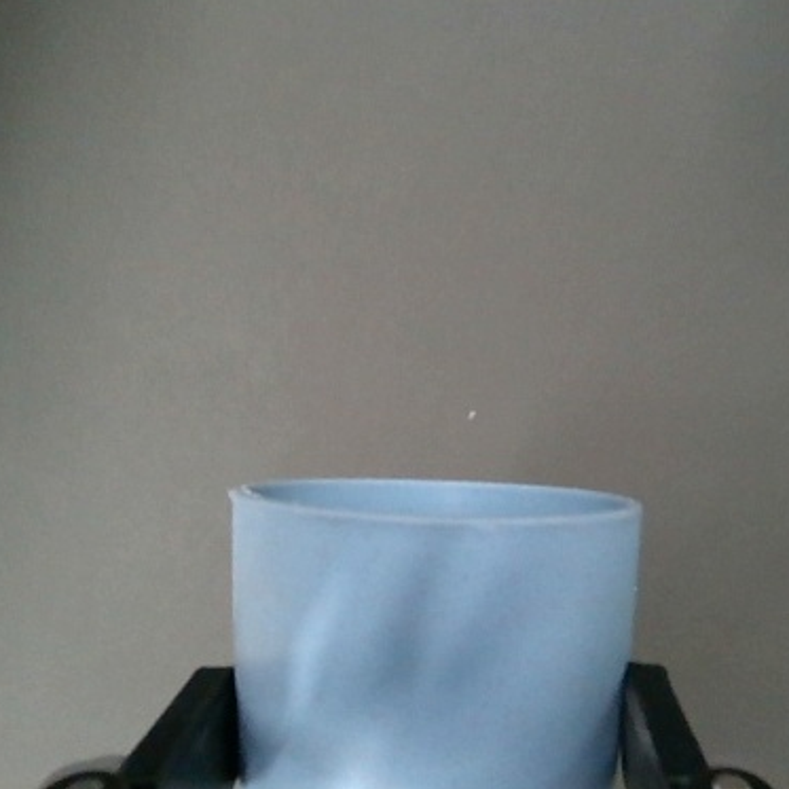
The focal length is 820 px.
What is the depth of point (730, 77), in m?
0.412
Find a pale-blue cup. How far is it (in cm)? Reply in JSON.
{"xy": [434, 627], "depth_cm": 12.5}
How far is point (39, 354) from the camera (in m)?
0.487
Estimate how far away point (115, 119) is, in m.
0.436
